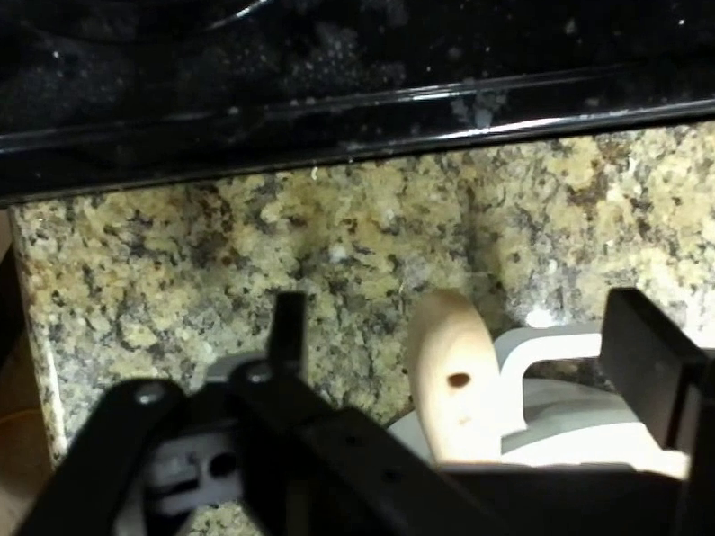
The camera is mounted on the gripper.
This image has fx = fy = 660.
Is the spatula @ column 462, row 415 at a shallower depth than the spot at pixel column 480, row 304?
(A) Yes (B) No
A
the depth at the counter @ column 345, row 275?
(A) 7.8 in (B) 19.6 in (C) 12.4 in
C
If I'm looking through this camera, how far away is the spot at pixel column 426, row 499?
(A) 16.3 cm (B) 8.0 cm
B
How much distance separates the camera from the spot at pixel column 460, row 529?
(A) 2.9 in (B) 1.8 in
A
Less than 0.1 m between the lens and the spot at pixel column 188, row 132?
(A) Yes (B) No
B
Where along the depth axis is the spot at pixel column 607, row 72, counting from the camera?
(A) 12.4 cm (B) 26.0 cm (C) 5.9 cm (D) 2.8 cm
B
